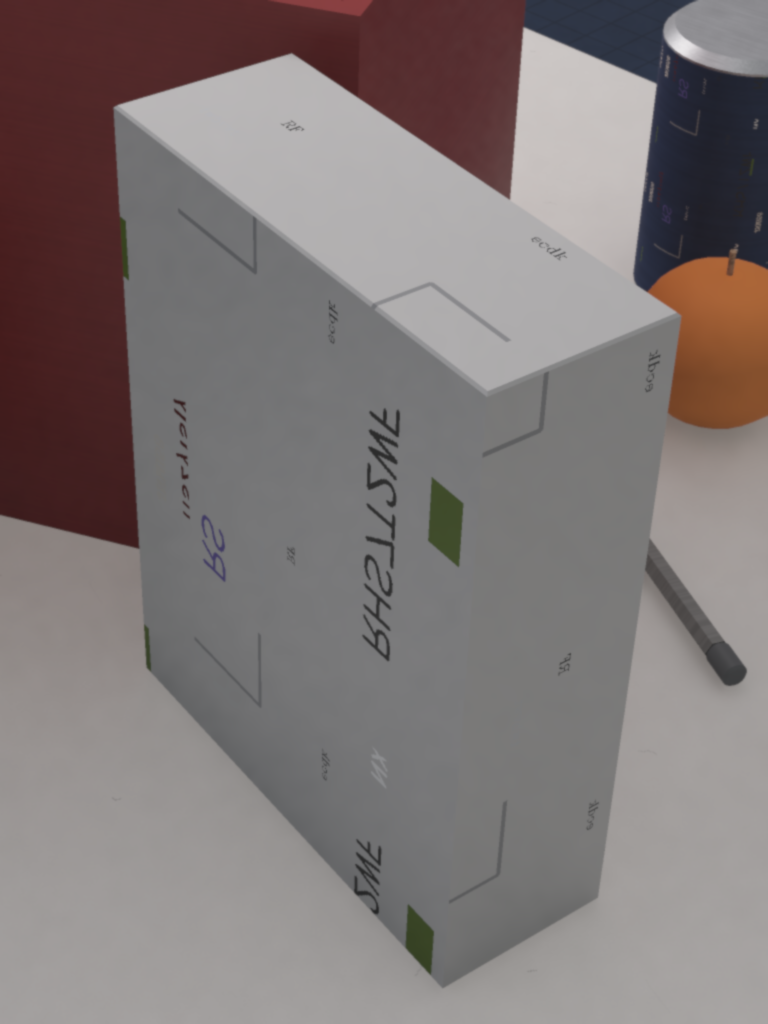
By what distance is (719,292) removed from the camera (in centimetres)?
77.0

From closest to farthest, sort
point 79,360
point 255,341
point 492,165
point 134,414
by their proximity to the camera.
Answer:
point 255,341
point 134,414
point 79,360
point 492,165

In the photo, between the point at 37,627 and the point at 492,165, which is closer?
the point at 37,627

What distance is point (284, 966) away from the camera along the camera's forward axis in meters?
0.594

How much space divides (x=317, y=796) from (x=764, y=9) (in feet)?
1.296

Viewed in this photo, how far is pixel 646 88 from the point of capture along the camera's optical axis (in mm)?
1031

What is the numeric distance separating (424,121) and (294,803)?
22.8cm

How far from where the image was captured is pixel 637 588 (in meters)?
0.538

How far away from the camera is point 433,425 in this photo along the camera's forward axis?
1.578ft

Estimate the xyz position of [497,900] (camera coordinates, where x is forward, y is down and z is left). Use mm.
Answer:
(580, 110, -32)

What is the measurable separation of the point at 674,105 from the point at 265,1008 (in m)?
0.407

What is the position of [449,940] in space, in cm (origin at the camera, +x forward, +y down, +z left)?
(57.6, 12.0, -1.8)

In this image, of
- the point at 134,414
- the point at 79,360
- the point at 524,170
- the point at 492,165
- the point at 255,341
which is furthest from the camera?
the point at 524,170

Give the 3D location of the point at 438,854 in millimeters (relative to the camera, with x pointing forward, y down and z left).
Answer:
(560, 93, -15)

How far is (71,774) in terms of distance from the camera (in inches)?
25.61

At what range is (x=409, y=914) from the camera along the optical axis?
0.589m

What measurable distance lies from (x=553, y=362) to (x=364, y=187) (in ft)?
0.291

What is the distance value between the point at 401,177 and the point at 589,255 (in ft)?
0.192

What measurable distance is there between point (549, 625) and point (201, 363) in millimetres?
126

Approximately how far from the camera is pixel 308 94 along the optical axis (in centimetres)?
56.6

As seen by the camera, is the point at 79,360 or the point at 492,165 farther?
the point at 492,165

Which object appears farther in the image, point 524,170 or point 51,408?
point 524,170

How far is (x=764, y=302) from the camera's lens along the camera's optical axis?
2.525ft
